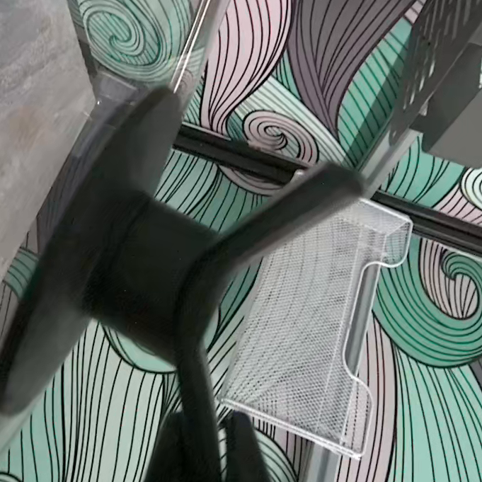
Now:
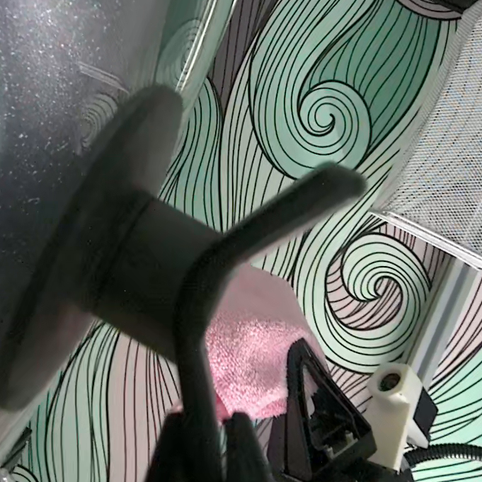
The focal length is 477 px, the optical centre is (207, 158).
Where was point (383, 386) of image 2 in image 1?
out of view
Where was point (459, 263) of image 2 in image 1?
[319, 448]
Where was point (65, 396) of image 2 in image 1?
out of view
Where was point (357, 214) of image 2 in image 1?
[212, 405]
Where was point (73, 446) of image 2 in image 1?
out of view
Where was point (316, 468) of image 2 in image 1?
out of view
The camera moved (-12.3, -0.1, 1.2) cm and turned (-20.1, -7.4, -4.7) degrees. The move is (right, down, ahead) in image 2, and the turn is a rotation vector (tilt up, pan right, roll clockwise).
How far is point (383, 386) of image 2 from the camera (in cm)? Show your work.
In image 1: out of view, so can't triangulate
Depth ≈ 39.7 cm
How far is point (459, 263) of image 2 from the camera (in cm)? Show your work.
In image 1: (319, 448)
Lens distortion: small, but non-square pixels can throw off triangulation
Depth ≈ 56.7 cm
